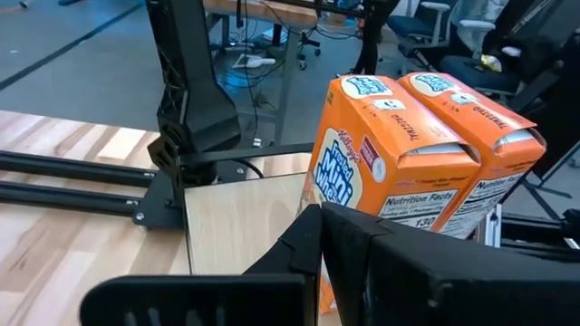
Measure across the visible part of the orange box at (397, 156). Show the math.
True size ≈ 8.0 cm
Edge pixels: (316, 137), (473, 174)
Size in the image = √((473 - 316)² + (174 - 137)²) = 161 px
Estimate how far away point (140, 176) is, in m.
0.41
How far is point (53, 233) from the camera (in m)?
0.34
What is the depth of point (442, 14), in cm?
261.9
